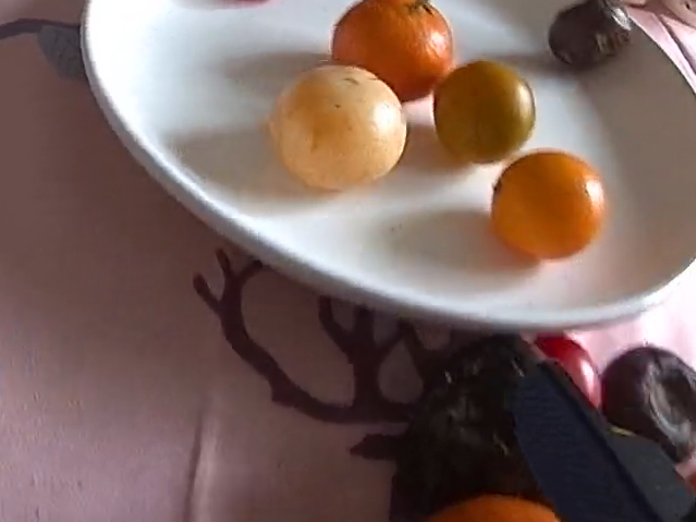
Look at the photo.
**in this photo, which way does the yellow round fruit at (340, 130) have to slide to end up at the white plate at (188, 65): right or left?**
Left.

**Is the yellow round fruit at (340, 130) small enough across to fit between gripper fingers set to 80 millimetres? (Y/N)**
Y.

